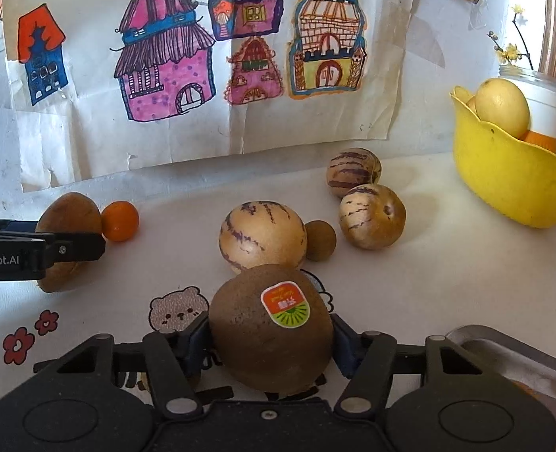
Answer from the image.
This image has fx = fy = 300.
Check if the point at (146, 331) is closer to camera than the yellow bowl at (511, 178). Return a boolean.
true

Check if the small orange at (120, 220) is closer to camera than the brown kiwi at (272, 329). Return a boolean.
false

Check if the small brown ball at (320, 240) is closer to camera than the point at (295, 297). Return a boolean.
false

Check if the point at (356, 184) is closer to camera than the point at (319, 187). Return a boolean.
true

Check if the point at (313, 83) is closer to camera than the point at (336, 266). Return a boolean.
false

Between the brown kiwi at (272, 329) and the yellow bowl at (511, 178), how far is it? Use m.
roughly 0.264 meters

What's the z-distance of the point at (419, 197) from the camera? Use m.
About 0.272 meters from the camera.

